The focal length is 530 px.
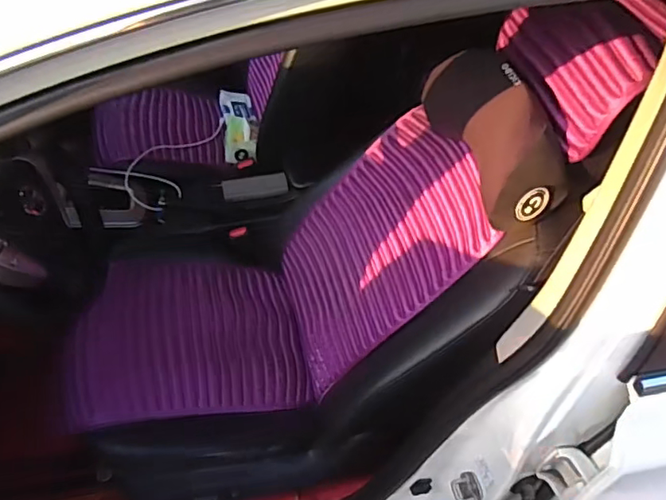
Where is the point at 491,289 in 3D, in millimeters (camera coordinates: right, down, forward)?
(232, 58, 800)

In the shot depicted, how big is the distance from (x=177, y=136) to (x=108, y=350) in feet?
2.31

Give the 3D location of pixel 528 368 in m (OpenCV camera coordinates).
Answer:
(0.235, 0.143, 0.657)

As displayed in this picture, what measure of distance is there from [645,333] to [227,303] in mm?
818

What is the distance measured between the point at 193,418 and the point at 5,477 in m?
0.38

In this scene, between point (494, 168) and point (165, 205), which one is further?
point (165, 205)

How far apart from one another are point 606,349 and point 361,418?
455 mm

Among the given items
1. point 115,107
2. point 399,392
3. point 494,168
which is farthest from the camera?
point 115,107

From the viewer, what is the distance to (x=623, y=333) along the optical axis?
23.04 inches

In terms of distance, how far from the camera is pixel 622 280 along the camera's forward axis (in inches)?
22.84

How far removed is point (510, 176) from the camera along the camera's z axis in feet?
2.31

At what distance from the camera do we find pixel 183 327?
43.21 inches

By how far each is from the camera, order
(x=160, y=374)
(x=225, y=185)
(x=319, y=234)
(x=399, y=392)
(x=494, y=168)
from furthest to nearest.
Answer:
(x=225, y=185)
(x=319, y=234)
(x=160, y=374)
(x=399, y=392)
(x=494, y=168)

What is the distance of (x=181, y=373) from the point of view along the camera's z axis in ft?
3.38

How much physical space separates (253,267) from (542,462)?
737 mm

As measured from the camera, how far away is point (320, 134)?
133.6 centimetres

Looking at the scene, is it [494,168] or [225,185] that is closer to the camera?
[494,168]

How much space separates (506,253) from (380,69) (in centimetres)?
68.5

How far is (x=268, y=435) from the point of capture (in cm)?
105.6

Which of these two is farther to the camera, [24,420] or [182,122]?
[182,122]

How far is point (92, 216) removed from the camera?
92.4 cm

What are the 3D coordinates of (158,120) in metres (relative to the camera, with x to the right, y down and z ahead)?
(-0.488, -0.361, 1.477)

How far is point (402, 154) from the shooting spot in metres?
1.02
